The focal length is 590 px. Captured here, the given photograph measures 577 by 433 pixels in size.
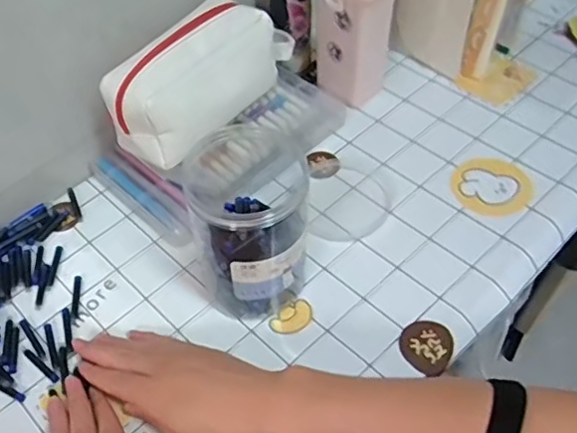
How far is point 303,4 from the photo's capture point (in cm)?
70.9

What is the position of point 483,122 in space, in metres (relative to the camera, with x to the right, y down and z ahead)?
(0.223, -0.106, 0.716)

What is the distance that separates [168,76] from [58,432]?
0.339 metres

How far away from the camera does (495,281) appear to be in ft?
1.908

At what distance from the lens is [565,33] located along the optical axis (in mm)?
814

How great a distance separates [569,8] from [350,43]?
36.2 cm

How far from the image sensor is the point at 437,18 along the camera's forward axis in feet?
2.433

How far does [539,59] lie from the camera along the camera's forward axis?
0.797 meters

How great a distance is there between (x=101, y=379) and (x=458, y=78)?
0.552 metres

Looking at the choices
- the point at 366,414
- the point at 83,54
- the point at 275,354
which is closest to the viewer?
the point at 366,414

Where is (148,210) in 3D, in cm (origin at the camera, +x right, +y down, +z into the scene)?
(-14.8, -0.6, 61.7)

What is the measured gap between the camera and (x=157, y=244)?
1.989ft

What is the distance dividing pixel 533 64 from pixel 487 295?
36.1 cm

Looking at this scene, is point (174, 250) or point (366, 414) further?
point (174, 250)

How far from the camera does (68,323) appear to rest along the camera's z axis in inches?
21.40

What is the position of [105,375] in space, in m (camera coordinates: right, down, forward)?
(-0.156, 0.136, 0.488)

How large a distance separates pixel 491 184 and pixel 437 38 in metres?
0.212

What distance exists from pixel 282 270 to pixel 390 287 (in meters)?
0.132

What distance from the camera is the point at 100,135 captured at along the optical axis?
0.652 meters

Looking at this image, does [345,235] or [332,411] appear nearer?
[332,411]

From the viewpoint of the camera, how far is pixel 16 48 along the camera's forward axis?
21.15 inches

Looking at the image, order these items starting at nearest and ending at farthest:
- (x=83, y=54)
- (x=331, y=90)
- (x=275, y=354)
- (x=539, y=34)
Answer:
(x=275, y=354) < (x=83, y=54) < (x=331, y=90) < (x=539, y=34)

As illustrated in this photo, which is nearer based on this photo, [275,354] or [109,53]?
[275,354]
